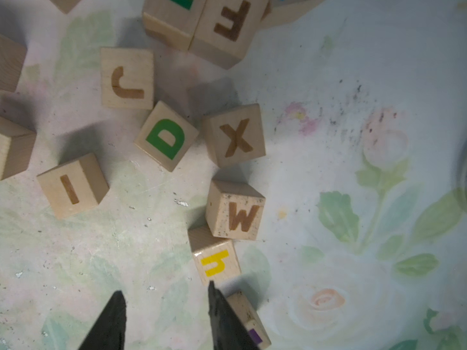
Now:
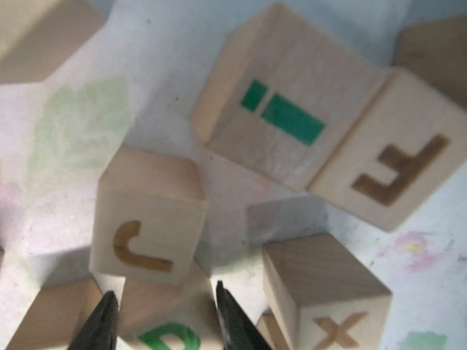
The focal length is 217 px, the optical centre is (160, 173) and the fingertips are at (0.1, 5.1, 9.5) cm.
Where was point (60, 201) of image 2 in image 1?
[73, 91]
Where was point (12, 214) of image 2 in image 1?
[43, 103]
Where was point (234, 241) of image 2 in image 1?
[183, 115]
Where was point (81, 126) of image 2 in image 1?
[86, 40]
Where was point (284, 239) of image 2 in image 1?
[214, 112]
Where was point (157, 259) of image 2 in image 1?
[135, 89]
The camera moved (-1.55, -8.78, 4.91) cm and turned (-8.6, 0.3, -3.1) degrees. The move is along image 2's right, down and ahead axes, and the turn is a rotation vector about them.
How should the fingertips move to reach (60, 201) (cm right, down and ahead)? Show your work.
Same point in image 1: (73, 91)
Lens distortion: small
Corrected for the turn = (73, 91) rotated by (8.6, -0.3, 3.1) degrees = (71, 46)
Shift in y = 46 − 201 = -155 px
Pixels from centre = 46 − 173 = -127 px
Depth = (focal length × move down − pixels from centre × move ahead) ÷ shift = (217 × (-8.78) − (-127) × 4.91) ÷ (-155) = (-1905.26 − (-623.57)) ÷ (-155) = -1281.69 ÷ (-155) = 8.3 cm
Right of the camera = (x − centre x) × depth ÷ focal length = (60 − 160) × 8.3 ÷ 217 = -3.8 cm
Down from the camera = (y − centre y) × depth ÷ focal length = (201 − 173) × 8.3 ÷ 217 = 1.1 cm
Offset = (right, down, depth) − fingertips = (-3.8, 1.1, 8.3) − (0.1, 5.1, 9.5) = (-3.9, -4.0, -1.2) cm
Is that point where the fingertips would close? no
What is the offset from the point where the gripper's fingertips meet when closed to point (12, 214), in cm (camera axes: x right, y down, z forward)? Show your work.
Same point in image 1: (43, 103)
Lens distortion: small
Corrected for the turn = (43, 103) rotated by (8.6, -0.3, 3.1) degrees = (39, 58)
Shift in y = 58 − 214 = -156 px
Pixels from centre = 58 − 173 = -115 px
Depth = (focal length × move down − pixels from centre × move ahead) ÷ shift = (217 × (-8.78) − (-115) × 4.91) ÷ (-156) = (-1905.26 − (-564.65)) ÷ (-156) = -1340.61 ÷ (-156) = 8.6 cm
Right of the camera = (x − centre x) × depth ÷ focal length = (12 − 160) × 8.6 ÷ 217 = -5.9 cm
Down from the camera = (y − centre y) × depth ÷ focal length = (214 − 173) × 8.6 ÷ 217 = 1.6 cm
Offset = (right, down, depth) − fingertips = (-5.9, 1.6, 8.6) − (0.1, 5.1, 9.5) = (-6.0, -3.5, -0.9) cm
Is that point where the fingertips would close? no
